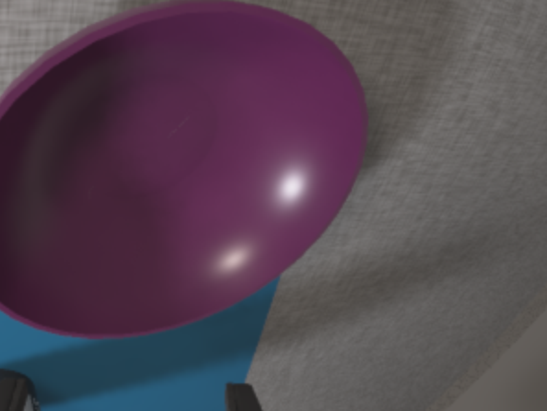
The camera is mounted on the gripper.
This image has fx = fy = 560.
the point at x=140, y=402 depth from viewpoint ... 40.5cm
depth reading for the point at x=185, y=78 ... 21.4cm
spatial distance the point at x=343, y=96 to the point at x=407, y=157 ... 13.4cm
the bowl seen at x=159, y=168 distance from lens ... 24.1cm
